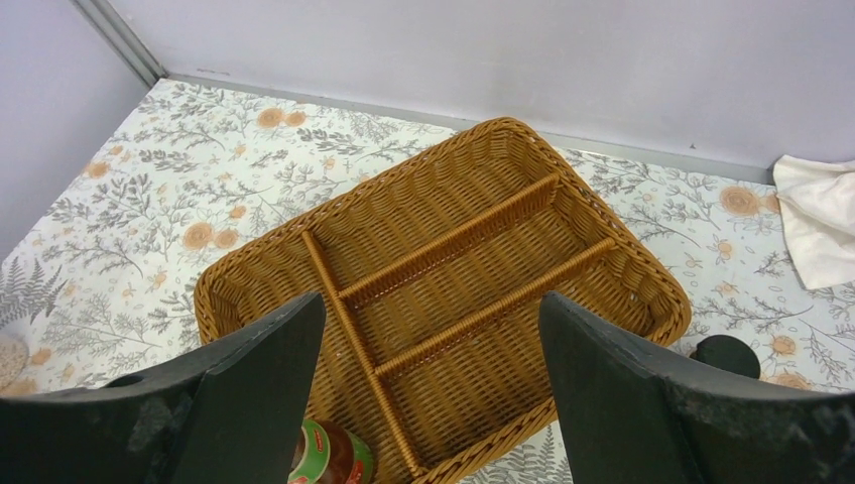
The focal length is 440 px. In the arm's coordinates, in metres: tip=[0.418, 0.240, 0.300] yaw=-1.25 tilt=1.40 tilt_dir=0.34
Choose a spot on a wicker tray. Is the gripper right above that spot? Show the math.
Wicker tray: at (435, 252)
Where the gripper would land: (471, 423)
Gap right in the picture ~ -0.027 m
Gap up in the picture ~ 0.157 m
Picture right, in the arm's axes = (cos(yaw), sin(yaw)) = (cos(-1.25), sin(-1.25)) = (0.315, -0.949)
Picture up, in the arm's axes = (-sin(yaw), cos(yaw)) = (0.949, 0.315)
Move = gap right * picture right + gap up * picture up = -0.027 * (0.315, -0.949) + 0.157 * (0.949, 0.315) = (0.140, 0.075) m
Target = tip + move = (0.418, 0.240) + (0.140, 0.075) = (0.558, 0.315) m
Length of the move = sqrt(0.140**2 + 0.075**2) = 0.159 m
Lined up (within 0.02 m)? 0.159 >= 0.02, so no
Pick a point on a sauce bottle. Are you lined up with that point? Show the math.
Sauce bottle: at (334, 459)
Where the gripper would land: (471, 423)
Gap right in the picture ~ -0.086 m
Gap up in the picture ~ -0.037 m
Picture right, in the arm's axes = (cos(yaw), sin(yaw)) = (cos(-1.25), sin(-1.25)) = (0.315, -0.949)
Picture up, in the arm's axes = (-sin(yaw), cos(yaw)) = (0.949, 0.315)
Move = gap right * picture right + gap up * picture up = -0.086 * (0.315, -0.949) + (-0.037) * (0.949, 0.315) = (-0.062, 0.070) m
Target = tip + move = (0.418, 0.240) + (-0.062, 0.070) = (0.356, 0.310) m
Length of the move = sqrt((-0.062)**2 + 0.070**2) = 0.094 m
Lined up (within 0.02 m)? 0.094 >= 0.02, so no
